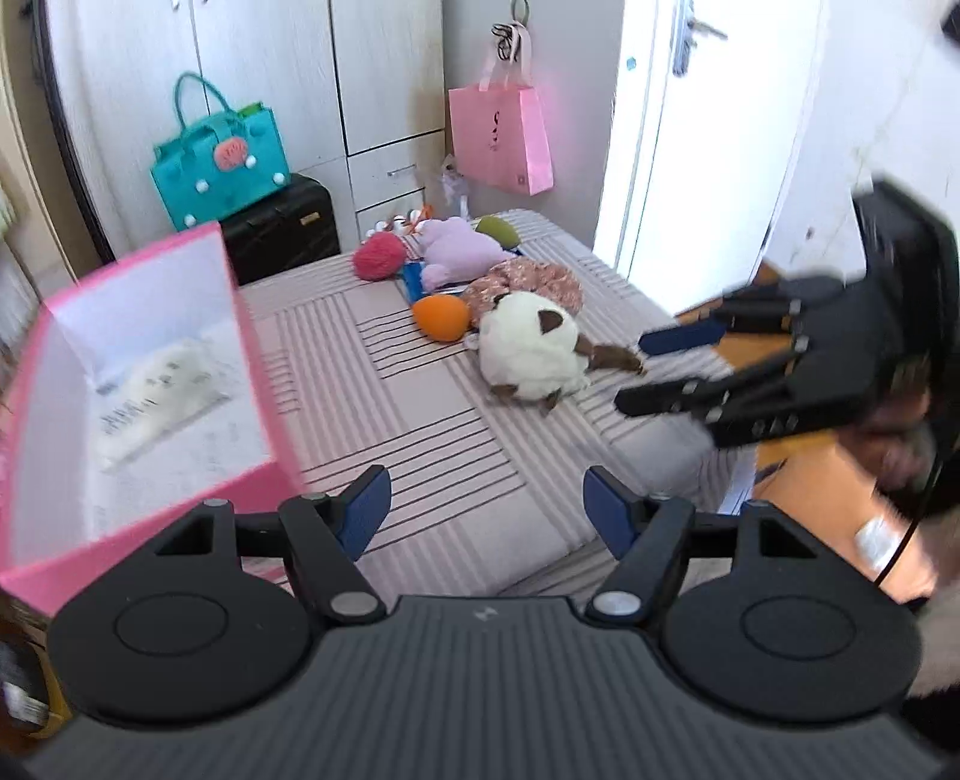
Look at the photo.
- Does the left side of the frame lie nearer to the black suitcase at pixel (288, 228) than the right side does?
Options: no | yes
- yes
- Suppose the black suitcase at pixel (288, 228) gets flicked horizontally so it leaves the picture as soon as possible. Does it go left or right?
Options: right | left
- left
